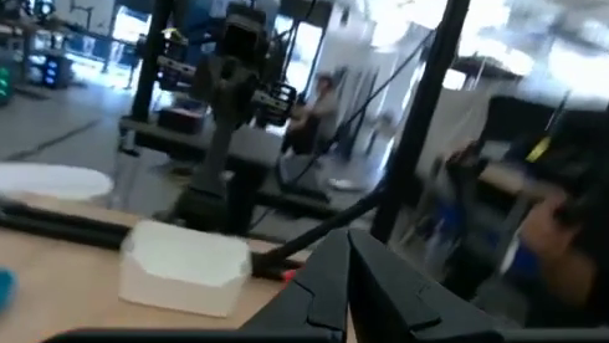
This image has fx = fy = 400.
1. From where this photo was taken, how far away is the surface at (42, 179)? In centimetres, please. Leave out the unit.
140
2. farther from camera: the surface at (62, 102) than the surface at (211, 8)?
yes
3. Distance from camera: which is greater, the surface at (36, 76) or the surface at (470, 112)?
surface at (36, 76)
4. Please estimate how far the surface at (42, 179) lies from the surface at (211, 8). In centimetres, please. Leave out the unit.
87
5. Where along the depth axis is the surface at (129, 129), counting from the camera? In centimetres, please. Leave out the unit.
116
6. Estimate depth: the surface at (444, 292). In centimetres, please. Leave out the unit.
7
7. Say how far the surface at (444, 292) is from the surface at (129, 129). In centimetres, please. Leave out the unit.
122
